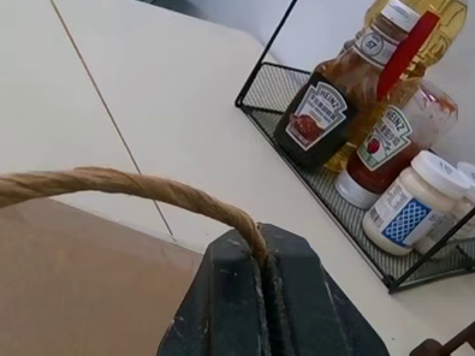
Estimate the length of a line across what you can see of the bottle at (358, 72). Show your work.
Physical span ≈ 18.6 cm
Opposite edges: (292, 160), (408, 8)
Span in pixels = √((408 - 292)² + (160 - 8)²) = 191 px
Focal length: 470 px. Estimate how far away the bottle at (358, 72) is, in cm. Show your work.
Distance from the camera = focal length · physical span / span in pixels = 470 · 18.6 / 191 = 45.8 cm
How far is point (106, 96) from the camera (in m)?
0.460
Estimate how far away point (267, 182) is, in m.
0.481
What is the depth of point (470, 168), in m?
0.476
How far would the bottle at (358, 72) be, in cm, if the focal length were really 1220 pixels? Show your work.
Distance from the camera = focal length · physical span / span in pixels = 1220 · 18.6 / 191 = 118.8 cm
